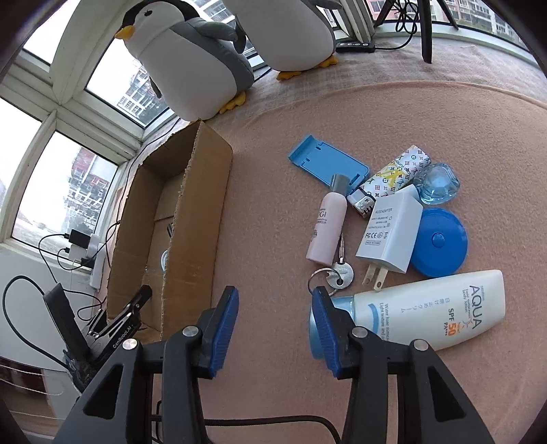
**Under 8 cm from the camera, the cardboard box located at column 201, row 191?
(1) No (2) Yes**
1

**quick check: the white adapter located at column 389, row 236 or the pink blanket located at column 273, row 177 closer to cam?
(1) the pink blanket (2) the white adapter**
2

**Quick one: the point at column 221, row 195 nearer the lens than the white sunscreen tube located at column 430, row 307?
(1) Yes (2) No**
2

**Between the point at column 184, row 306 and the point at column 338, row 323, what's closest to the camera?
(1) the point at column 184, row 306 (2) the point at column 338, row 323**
2

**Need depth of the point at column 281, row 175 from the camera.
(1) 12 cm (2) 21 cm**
2

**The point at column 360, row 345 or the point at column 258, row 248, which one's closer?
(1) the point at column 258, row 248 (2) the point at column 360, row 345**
2

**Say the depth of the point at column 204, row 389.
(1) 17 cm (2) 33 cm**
1

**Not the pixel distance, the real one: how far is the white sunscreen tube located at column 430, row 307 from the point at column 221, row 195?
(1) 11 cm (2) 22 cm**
2

